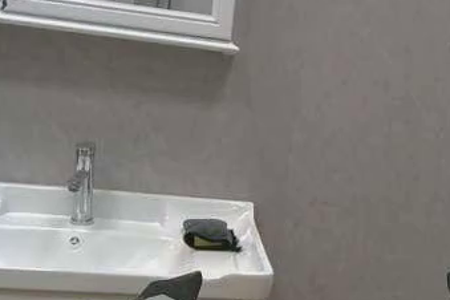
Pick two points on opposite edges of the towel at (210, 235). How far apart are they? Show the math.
Real size ≈ 11.5 cm
Edge pixels: (182, 235), (235, 235)
Size in pixels = 235 − 182 = 53 px
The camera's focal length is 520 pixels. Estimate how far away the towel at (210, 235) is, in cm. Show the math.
Distance = focal length × real size ÷ size in pixels = 520 × 11.5 ÷ 53 = 112.8 cm
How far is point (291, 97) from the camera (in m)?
1.288
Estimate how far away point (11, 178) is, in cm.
120.4
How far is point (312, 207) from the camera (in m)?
1.339
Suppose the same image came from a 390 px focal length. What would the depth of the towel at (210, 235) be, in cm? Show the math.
Distance = focal length × real size ÷ size in pixels = 390 × 11.5 ÷ 53 = 84.6 cm
